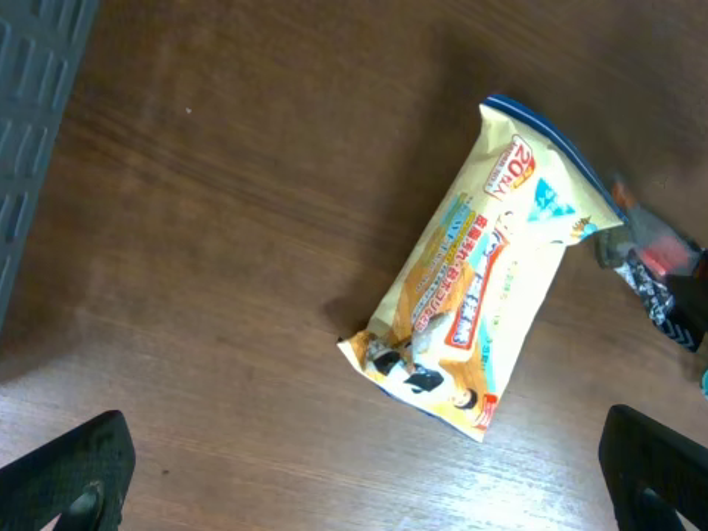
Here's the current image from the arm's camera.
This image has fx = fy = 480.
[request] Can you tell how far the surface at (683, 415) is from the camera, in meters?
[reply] approximately 0.394 m
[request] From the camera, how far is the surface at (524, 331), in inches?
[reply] approximately 13.7 in
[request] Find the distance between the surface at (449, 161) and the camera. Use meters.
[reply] approximately 0.335 m
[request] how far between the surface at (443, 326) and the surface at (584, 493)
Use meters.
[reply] approximately 0.232 m
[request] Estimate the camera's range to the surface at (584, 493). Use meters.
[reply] approximately 0.394 m
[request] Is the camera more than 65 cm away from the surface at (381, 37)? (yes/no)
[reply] no
